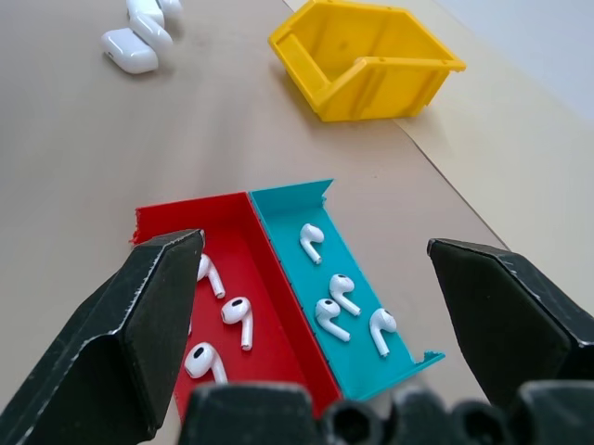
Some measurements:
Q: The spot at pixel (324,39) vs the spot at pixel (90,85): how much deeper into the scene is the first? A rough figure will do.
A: 0.10 m
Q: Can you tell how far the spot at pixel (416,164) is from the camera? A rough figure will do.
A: 0.37 m
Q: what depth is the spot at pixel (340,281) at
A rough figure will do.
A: 0.24 m
